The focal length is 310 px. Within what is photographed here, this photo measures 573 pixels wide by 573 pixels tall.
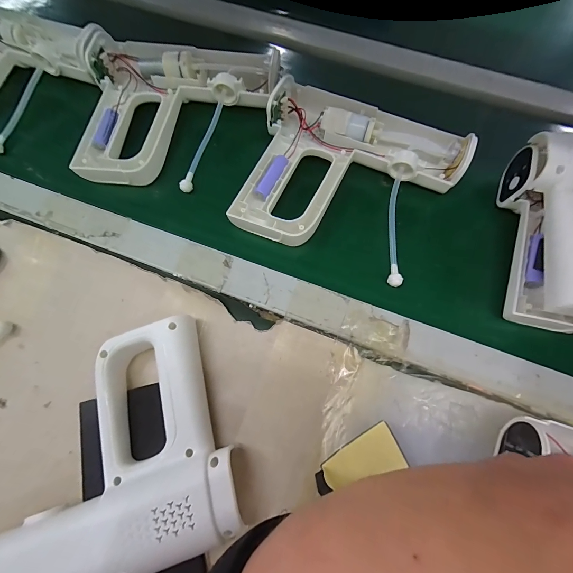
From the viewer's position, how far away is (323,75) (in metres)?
0.413

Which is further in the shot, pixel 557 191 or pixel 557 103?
pixel 557 103

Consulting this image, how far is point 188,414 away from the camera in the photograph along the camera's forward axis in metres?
0.262

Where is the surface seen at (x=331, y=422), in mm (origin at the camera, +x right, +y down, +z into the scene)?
(39, 120, 272)

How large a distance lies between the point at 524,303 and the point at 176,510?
0.341 meters

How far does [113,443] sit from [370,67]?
0.510 meters

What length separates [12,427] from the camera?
0.933ft

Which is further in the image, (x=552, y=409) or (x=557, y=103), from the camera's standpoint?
(x=557, y=103)

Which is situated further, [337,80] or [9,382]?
[337,80]

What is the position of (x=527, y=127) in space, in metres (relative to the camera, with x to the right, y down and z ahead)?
(0.282, -0.187, 0.362)

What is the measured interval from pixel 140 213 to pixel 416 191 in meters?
0.325

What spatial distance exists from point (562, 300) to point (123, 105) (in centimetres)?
47.2

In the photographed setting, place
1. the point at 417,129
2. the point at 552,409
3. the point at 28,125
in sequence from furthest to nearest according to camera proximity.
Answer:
the point at 28,125
the point at 417,129
the point at 552,409

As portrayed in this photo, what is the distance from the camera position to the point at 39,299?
0.322 m

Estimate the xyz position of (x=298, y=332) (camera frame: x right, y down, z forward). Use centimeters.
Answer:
(1.2, 4.4, 29.9)

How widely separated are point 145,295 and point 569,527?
0.319 m

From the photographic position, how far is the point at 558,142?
0.273 m

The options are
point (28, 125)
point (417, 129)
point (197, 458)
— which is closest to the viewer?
point (197, 458)

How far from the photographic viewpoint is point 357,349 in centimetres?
28.8

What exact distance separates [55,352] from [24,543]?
15.4 centimetres

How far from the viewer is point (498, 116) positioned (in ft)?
1.216

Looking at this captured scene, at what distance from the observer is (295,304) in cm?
30.8

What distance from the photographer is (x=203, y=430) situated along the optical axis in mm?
259
